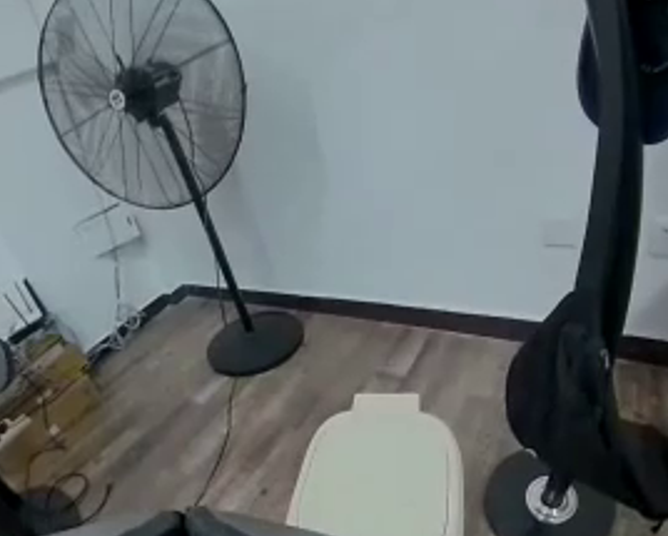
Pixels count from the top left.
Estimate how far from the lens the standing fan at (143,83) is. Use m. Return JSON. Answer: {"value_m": 1.032}
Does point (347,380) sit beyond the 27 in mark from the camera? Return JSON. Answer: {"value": true}
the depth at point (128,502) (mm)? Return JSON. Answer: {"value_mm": 901}
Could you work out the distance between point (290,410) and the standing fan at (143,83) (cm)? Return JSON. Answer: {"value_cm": 115.3}
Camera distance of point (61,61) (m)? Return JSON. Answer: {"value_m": 0.976}
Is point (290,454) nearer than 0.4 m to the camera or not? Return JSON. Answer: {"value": false}
